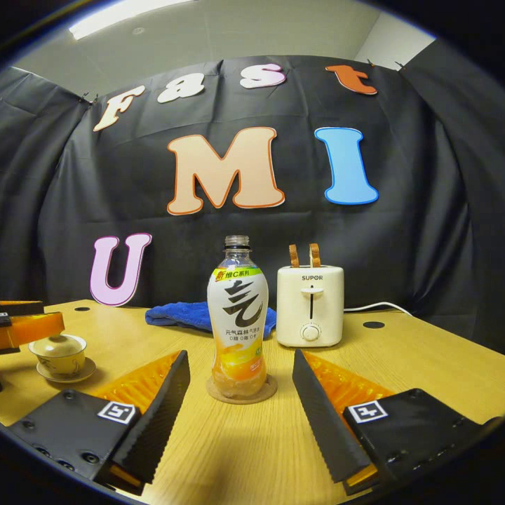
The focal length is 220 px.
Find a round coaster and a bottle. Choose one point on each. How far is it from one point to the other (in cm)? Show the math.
Round coaster: pixel (270, 386), depth ≈ 25.6 cm
Bottle: pixel (236, 286), depth ≈ 21.3 cm
Gap across the image ≈ 17.1 cm
Depth gap = 25.6 − 21.3 = 4.3 cm
Total distance = √(gap across the image² + depth gap²) = √(17.1² + 4.3²) = 17.6 cm
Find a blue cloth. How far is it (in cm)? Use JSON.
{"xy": [183, 314], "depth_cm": 49.3}
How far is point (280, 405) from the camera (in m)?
0.214
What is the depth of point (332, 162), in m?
0.611
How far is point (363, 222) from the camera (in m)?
0.596
